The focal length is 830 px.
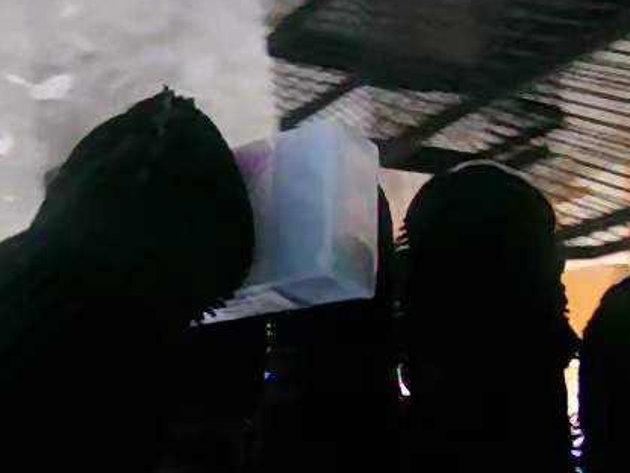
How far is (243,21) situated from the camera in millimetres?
305

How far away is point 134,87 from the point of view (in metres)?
0.349

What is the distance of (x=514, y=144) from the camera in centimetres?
26.9

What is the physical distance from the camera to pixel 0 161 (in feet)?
1.355

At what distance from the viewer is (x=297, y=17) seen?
29.7 cm

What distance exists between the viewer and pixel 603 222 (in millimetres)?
262

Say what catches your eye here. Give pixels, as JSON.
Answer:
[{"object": "small pale translucent box", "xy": [308, 216]}]

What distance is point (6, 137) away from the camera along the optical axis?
384 millimetres

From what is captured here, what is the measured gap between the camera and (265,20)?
1.007 feet
